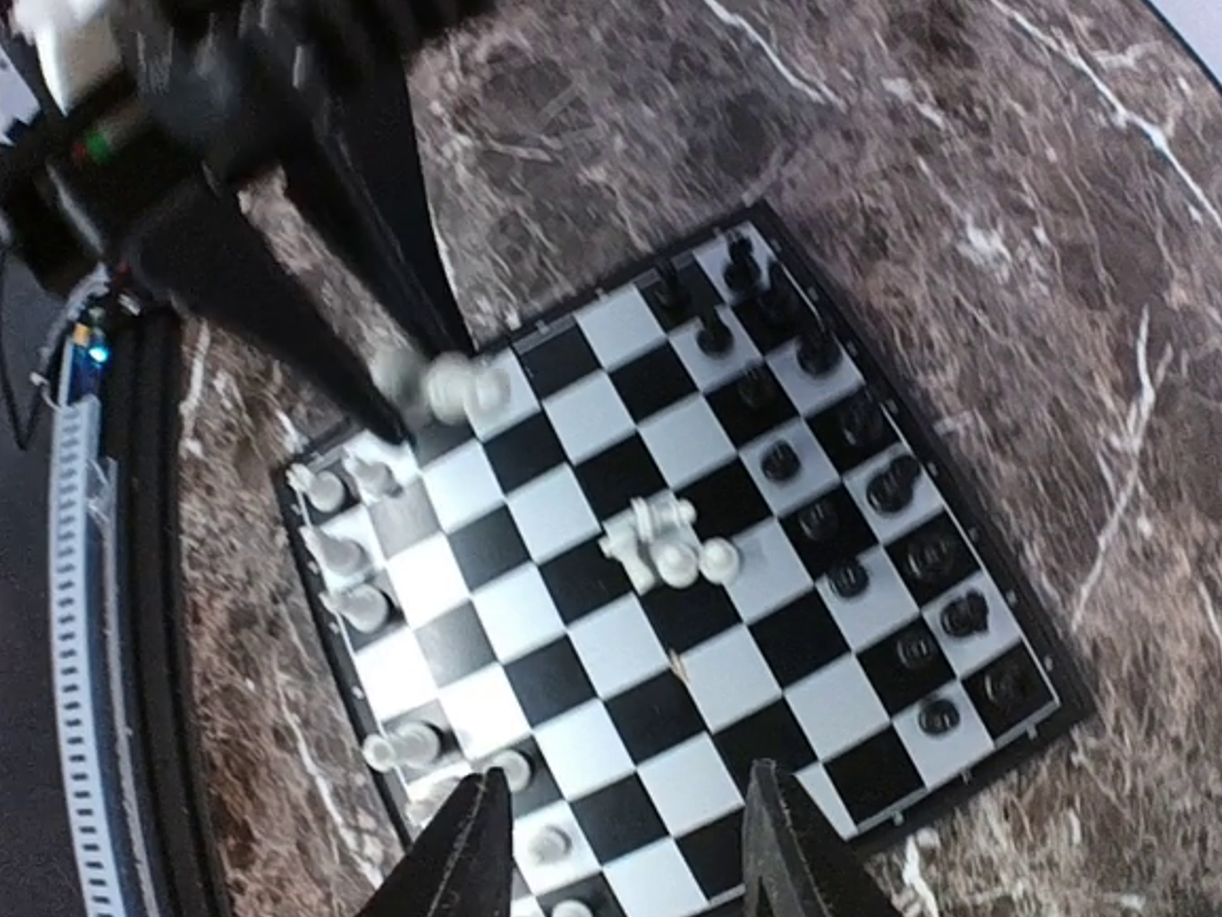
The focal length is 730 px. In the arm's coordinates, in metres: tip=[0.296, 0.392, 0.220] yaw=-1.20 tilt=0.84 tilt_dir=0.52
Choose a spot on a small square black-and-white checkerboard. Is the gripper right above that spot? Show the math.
Small square black-and-white checkerboard: pixel (638, 702)
Where the gripper would land: (710, 745)
Gap right in the picture ≈ -0.027 m
Gap up in the picture ≈ 0.018 m
Picture right, in the arm's axes = (cos(yaw), sin(yaw)) = (cos(-1.20), sin(-1.20)) = (0.362, -0.932)
Picture up, in the arm's axes = (-sin(yaw), cos(yaw)) = (0.932, 0.362)
Move = gap right × picture right + gap up × picture up = -0.027 × (0.362, -0.932) + 0.018 × (0.932, 0.362) = (0.007, 0.032) m
New position = tip + move = (0.296, 0.392) + (0.007, 0.032) = (0.303, 0.424) m
Length of the move = √(0.007² + 0.032²) = 0.033 m
Lined up (within 0.02 m)? 0.033 ≥ 0.02, so no
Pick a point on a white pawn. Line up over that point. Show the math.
White pawn: pixel (322, 488)
Where the gripper would land: (710, 745)
Gap right in the picture ≈ -0.174 m
Gap up in the picture ≈ 0.112 m
Picture right, in the arm's axes = (cos(yaw), sin(yaw)) = (cos(-1.20), sin(-1.20)) = (0.362, -0.932)
Picture up, in the arm's axes = (-sin(yaw), cos(yaw)) = (0.932, 0.362)
Move = gap right × picture right + gap up × picture up = -0.174 × (0.362, -0.932) + 0.112 × (0.932, 0.362) = (0.041, 0.203) m
New position = tip + move = (0.296, 0.392) + (0.041, 0.203) = (0.337, 0.595) m
Length of the move = √(0.041² + 0.203²) = 0.207 m
Lined up to begin with (within 0.02 m)? 0.207 ≥ 0.02, so no
